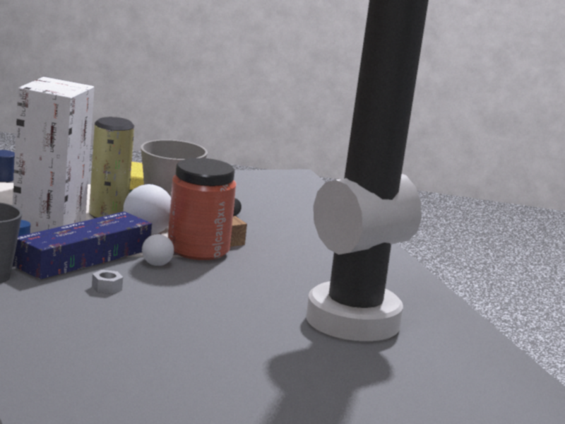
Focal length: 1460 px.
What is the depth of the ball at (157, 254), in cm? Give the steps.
Physical size ≈ 3.8 cm
Edge pixels: (157, 234), (157, 265)
Size in pixels = 265 − 234 = 31 px
Depth = focal length × physical size / size in pixels = 1460 × 3.8 / 31 = 179.0 cm
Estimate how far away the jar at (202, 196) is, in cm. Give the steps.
Physical size ≈ 13.2 cm
Edge pixels: (197, 259), (206, 158)
Size in pixels = √((206 − 197)² + (259 − 158)²) = 101 px
Depth = focal length × physical size / size in pixels = 1460 × 13.2 / 101 = 190.8 cm
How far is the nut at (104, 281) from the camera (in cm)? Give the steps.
Physical size ≈ 3.6 cm
Edge pixels: (92, 281), (122, 281)
Size in pixels = 122 − 92 = 30 px
Depth = focal length × physical size / size in pixels = 1460 × 3.6 / 30 = 175.2 cm
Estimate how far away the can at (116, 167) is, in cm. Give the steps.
Physical size ≈ 5.2 cm
Edge pixels: (92, 166), (131, 169)
Size in pixels = √((131 − 92)² + (169 − 166)²) = 39 px
Depth = focal length × physical size / size in pixels = 1460 × 5.2 / 39 = 194.7 cm
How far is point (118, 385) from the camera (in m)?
1.511
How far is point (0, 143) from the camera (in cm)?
498.5
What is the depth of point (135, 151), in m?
5.063
